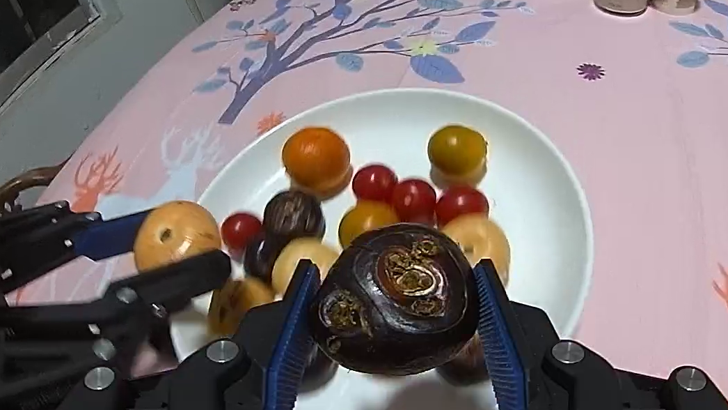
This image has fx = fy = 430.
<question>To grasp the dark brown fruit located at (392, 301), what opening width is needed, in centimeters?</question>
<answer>roughly 4.3 centimeters</answer>
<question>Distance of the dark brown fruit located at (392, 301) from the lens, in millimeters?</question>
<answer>roughly 105 millimeters</answer>
